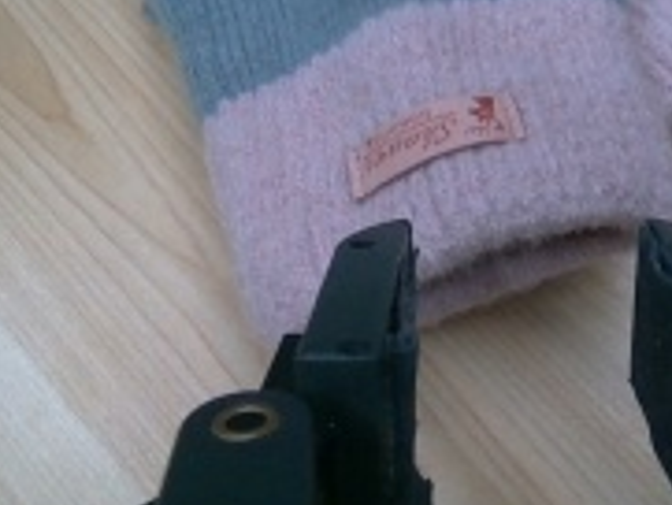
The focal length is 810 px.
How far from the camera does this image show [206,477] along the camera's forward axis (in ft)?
0.208

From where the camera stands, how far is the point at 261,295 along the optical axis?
14.2 cm

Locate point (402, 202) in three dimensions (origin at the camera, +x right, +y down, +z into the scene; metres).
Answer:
(0.012, -0.009, 0.139)

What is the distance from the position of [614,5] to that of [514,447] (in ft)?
0.285

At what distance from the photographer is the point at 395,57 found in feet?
0.494

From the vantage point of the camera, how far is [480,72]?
0.143 m

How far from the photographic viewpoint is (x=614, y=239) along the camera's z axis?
0.443 feet

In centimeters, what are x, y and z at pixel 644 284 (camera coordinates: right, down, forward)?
(3.6, 0.4, 9.1)

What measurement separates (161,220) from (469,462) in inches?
3.31

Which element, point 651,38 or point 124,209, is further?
point 124,209

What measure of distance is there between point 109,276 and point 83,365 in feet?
0.063

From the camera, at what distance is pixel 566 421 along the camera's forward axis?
0.493 feet

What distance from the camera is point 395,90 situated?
0.483 feet

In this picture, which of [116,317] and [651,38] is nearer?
[651,38]

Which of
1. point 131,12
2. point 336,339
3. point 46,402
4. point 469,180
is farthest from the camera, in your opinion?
point 131,12

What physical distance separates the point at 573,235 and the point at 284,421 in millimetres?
83

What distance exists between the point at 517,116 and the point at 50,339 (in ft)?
0.353

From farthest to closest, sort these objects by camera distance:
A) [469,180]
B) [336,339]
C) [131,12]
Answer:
[131,12] → [469,180] → [336,339]

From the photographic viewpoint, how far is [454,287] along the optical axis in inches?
5.74

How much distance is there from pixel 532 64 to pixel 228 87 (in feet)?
0.197

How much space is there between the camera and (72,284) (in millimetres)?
182

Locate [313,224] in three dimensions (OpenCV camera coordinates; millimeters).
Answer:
(-3, -5, 143)

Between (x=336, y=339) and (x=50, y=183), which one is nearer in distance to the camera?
(x=336, y=339)
